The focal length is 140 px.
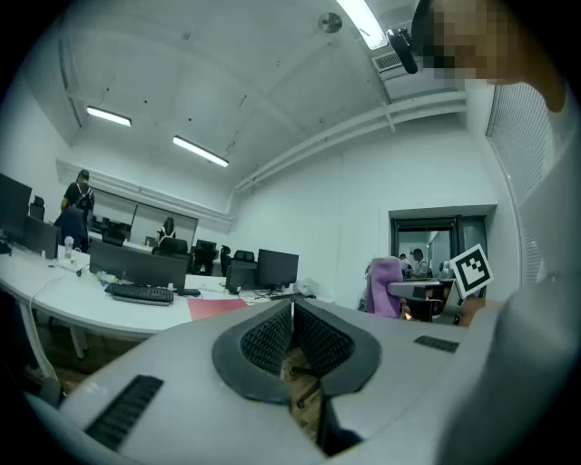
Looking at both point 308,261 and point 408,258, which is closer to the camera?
point 408,258

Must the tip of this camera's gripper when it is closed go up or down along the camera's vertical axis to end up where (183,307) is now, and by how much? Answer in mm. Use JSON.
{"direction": "down", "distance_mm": 424}

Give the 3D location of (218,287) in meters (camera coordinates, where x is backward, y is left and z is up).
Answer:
(-1.192, 0.707, -0.541)

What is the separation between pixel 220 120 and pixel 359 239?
3.122 meters

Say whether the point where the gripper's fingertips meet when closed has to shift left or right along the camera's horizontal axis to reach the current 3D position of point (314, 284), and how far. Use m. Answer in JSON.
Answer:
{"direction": "right", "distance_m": 0.285}

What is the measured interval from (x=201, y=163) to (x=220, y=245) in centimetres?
238.7

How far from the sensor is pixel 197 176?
3088mm

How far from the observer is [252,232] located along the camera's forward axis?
314.2 cm

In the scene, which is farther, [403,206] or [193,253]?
[193,253]

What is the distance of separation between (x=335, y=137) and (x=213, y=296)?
2.402 m

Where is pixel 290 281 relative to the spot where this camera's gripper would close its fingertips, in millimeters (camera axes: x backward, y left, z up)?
(-1506, 9, -559)

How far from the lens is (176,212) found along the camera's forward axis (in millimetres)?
3073

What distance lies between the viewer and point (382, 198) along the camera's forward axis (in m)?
1.385

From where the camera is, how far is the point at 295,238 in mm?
2191

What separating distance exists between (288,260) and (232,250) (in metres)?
2.609

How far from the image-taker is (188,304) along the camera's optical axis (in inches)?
28.37

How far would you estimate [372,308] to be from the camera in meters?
0.242

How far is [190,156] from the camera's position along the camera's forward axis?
2.775 m

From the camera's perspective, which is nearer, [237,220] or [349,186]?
[349,186]

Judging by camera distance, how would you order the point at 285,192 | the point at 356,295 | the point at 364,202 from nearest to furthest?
the point at 356,295 → the point at 364,202 → the point at 285,192

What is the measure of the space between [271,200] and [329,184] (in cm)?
138.6

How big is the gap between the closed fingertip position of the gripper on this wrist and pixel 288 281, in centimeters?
157.4

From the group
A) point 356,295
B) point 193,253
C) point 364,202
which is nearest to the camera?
point 356,295

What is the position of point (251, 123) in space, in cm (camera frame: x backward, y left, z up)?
(-213.4, 73.3, 202.9)

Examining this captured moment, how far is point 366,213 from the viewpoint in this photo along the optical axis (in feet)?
4.890

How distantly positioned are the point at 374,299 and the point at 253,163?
3.678 metres

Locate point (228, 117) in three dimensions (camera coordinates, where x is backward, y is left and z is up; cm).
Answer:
(-197.4, 116.0, 212.0)
